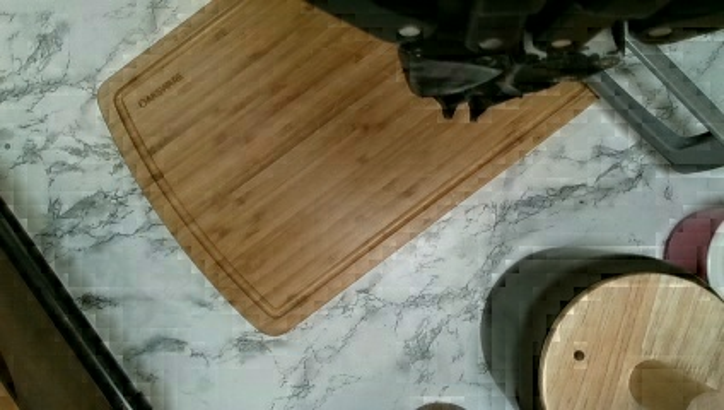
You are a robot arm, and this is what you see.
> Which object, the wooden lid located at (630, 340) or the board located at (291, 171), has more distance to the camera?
board
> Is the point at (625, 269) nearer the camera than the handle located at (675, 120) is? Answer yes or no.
Yes.
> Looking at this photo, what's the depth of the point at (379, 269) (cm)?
50.1
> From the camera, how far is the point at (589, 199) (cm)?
50.2
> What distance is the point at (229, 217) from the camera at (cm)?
49.3
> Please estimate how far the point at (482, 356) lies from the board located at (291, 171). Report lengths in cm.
25.0
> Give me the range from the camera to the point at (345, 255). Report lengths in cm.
49.0
